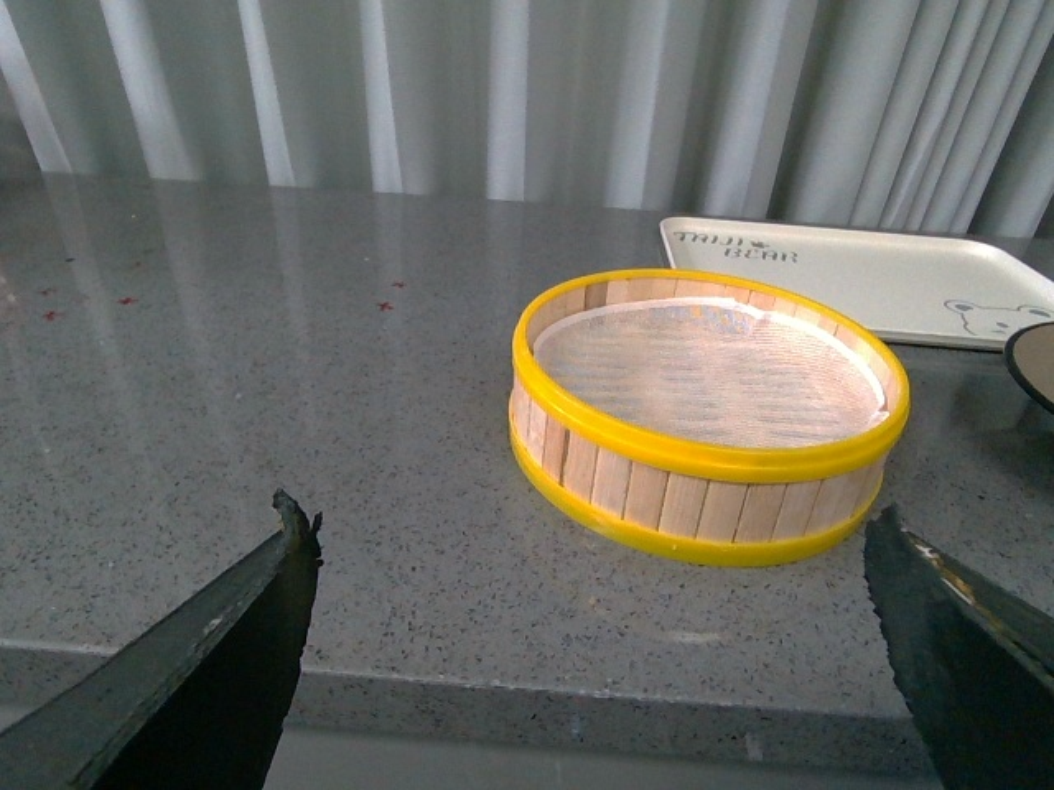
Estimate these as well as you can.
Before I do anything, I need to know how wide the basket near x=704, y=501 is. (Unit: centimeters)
Side to side, the width of the basket near x=704, y=501 is about 18.3 cm.
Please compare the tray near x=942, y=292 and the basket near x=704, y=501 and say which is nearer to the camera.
Depth-wise, of the tray near x=942, y=292 and the basket near x=704, y=501, the nearer is the basket.
